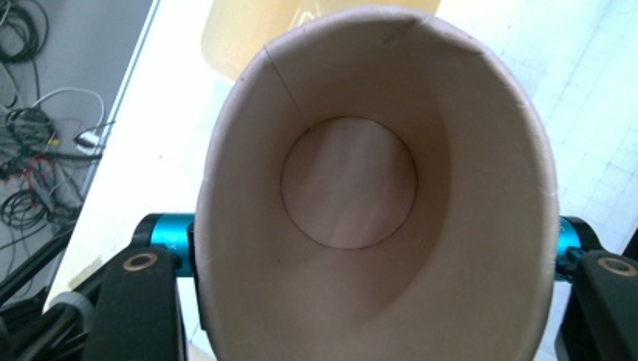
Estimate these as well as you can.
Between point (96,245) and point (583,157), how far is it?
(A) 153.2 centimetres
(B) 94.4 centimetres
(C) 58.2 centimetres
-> C
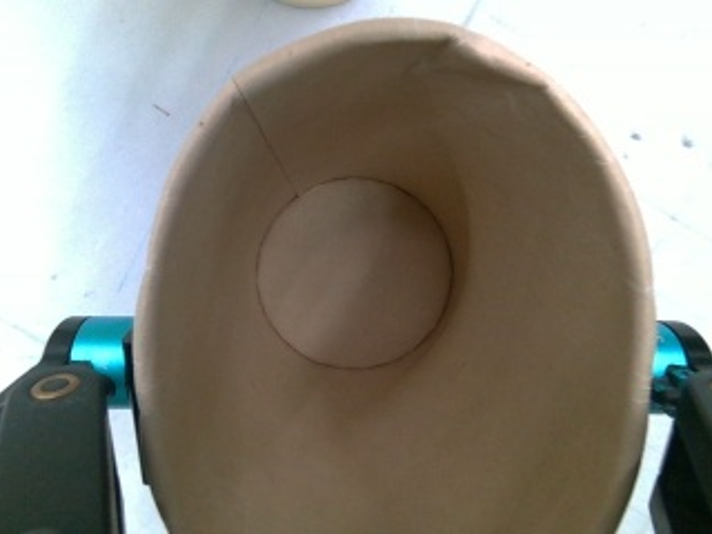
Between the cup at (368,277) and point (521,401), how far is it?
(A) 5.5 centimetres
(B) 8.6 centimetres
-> A
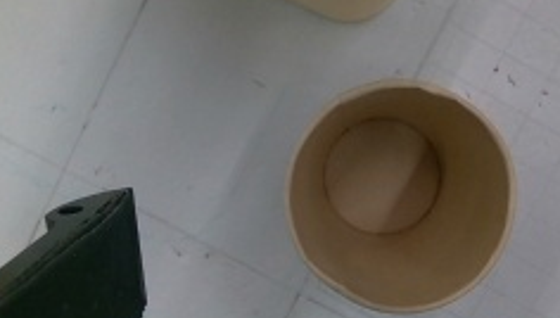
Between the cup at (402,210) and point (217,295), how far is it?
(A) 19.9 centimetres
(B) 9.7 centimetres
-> B
